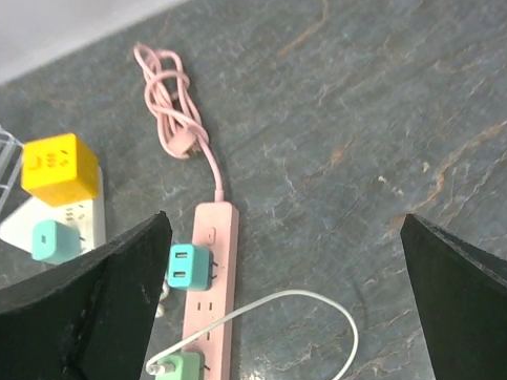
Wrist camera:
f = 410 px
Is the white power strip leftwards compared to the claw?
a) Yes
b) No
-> a
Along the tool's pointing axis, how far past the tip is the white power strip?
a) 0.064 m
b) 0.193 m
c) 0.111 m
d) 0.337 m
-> b
